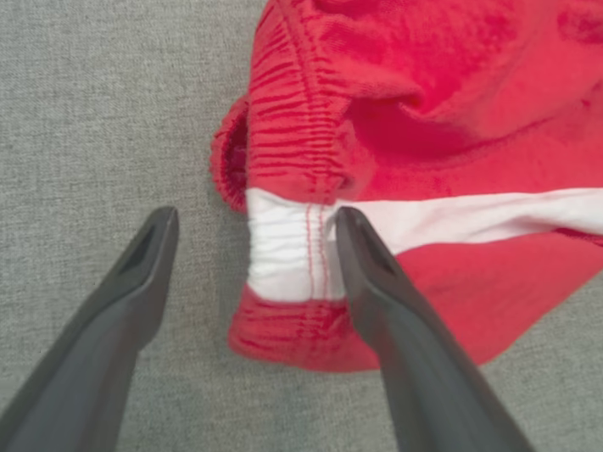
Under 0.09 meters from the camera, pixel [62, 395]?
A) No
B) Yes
B
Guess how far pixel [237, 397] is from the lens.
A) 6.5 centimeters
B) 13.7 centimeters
B
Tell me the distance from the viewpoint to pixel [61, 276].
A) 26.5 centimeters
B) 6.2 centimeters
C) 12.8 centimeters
C
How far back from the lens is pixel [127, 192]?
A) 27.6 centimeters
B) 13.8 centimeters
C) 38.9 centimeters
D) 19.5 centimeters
B
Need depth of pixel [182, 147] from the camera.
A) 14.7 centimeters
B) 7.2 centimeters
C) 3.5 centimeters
A
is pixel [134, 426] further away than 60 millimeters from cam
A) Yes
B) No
A
